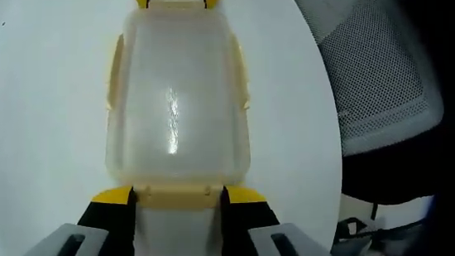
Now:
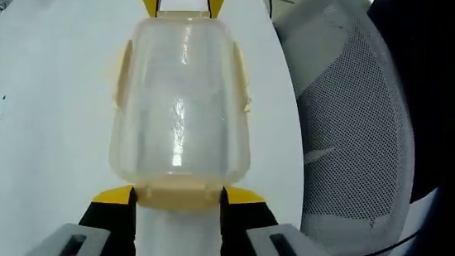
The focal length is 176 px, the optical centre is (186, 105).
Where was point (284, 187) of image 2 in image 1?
[304, 57]
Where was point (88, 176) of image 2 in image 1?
[82, 45]
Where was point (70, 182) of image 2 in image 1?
[59, 58]
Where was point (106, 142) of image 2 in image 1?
[110, 13]
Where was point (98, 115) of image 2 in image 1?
out of view
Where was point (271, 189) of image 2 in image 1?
[291, 54]
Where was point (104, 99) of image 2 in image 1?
out of view
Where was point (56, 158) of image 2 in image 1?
[50, 43]
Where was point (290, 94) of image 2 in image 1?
out of view
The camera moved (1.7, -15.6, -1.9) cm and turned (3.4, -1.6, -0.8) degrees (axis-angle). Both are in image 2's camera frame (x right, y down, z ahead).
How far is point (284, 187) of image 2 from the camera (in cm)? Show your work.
In image 1: (304, 57)
Lens distortion: too large to triangulate
Depth ≈ 19.0 cm
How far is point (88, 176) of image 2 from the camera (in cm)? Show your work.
In image 1: (82, 45)
Lens distortion: too large to triangulate
Depth ≈ 19.5 cm
